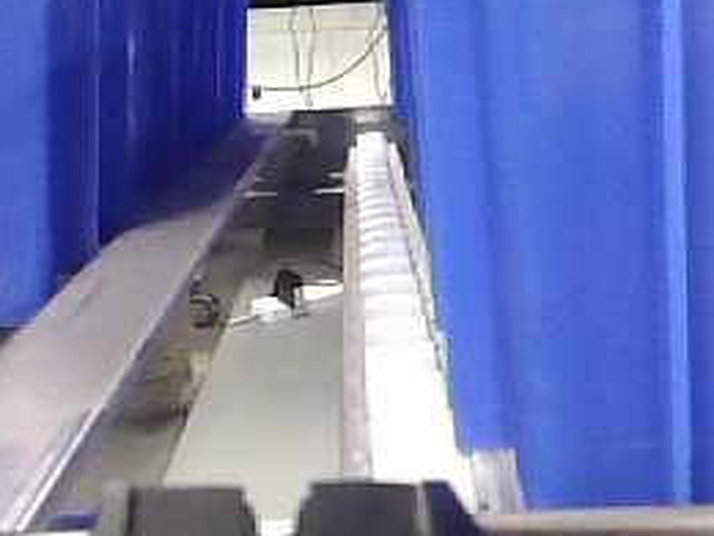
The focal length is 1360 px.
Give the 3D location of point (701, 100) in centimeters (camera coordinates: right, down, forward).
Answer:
(5.5, -2.7, 22.3)

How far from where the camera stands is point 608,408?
23.6 centimetres

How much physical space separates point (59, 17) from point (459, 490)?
286 mm

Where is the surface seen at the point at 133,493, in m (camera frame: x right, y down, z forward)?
(-0.019, 0.019, 0.113)

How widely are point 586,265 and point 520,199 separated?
1.6 cm

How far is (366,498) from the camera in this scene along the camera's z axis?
0.361ft

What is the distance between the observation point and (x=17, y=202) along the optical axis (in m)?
0.475

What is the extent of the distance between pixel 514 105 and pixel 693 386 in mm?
56

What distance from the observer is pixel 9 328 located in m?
0.470

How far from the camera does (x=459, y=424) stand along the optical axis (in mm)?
274

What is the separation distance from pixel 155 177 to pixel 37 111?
19.3cm

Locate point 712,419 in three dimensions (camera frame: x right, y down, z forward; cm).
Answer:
(5.9, 2.5, 23.5)

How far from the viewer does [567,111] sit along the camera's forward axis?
0.228 meters

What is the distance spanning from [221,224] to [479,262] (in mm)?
363

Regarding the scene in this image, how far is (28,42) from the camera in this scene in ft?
1.541

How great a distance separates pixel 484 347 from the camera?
0.855 feet

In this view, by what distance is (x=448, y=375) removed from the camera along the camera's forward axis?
272mm
